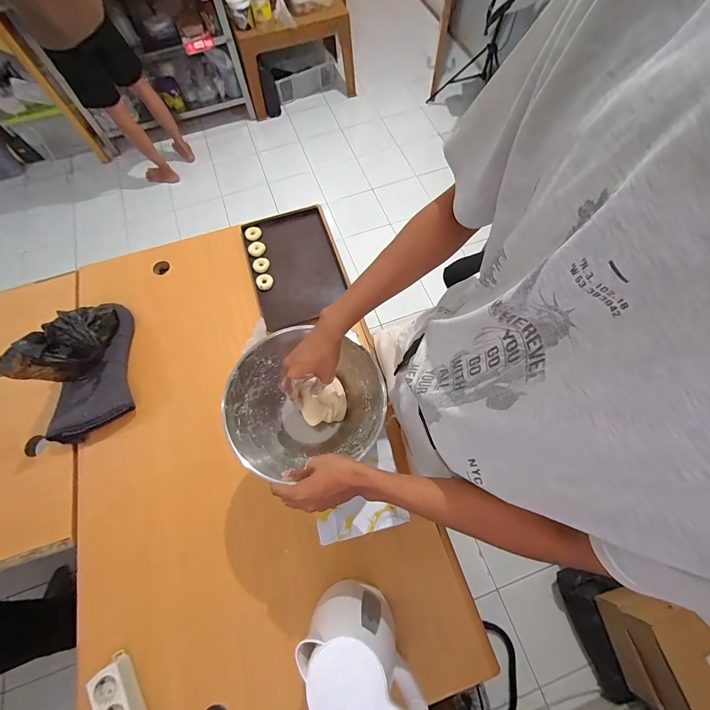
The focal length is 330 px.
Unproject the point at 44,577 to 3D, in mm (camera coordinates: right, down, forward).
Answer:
(-1212, 869, 1271)

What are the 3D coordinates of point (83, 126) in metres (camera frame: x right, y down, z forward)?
(-1.516, -1.280, 1.820)

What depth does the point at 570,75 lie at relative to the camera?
223 millimetres

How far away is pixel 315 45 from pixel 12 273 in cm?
221.5

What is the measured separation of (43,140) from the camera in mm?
1814

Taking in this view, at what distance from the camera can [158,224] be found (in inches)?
75.43

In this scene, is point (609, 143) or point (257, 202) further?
point (257, 202)

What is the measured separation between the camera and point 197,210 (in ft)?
6.454

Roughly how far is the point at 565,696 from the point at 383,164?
2.581m

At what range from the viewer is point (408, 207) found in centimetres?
203.2

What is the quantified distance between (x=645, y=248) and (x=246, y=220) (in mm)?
2263

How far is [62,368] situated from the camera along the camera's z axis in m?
0.677

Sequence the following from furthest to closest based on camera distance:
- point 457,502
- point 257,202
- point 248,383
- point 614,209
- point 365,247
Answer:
point 257,202 → point 365,247 → point 248,383 → point 457,502 → point 614,209

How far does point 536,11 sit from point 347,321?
8.028 feet

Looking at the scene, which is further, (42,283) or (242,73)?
(242,73)

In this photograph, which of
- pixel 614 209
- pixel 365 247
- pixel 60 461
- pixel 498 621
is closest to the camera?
pixel 614 209

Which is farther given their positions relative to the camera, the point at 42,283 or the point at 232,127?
the point at 232,127

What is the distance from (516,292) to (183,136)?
8.144ft

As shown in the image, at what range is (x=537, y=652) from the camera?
1158 millimetres

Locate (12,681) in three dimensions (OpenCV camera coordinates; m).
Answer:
(-1.175, 1.120, 1.115)

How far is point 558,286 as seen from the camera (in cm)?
22.3

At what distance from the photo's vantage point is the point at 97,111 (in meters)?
1.658

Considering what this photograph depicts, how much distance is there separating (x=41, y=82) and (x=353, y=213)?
1.650 meters
